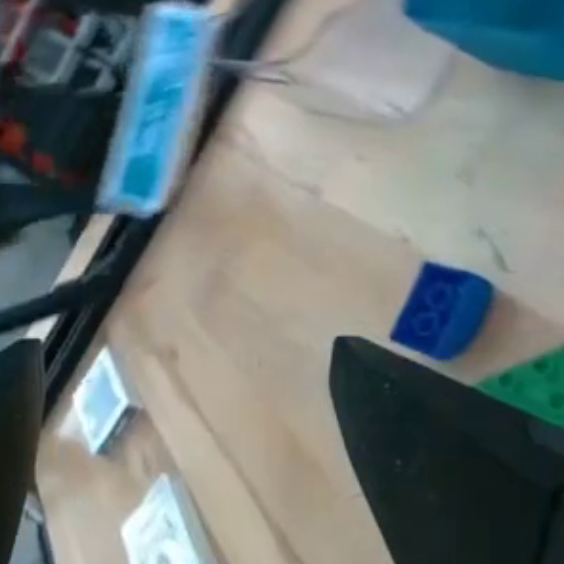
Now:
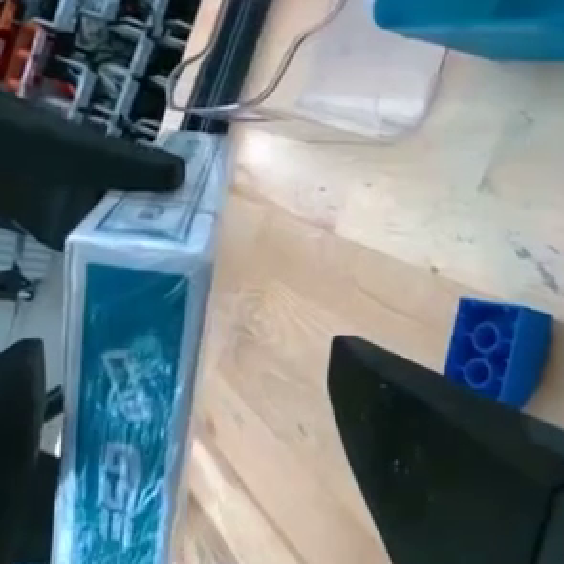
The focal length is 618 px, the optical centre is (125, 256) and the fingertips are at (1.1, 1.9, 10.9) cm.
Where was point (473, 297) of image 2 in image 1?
[433, 261]
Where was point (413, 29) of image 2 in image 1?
[435, 23]
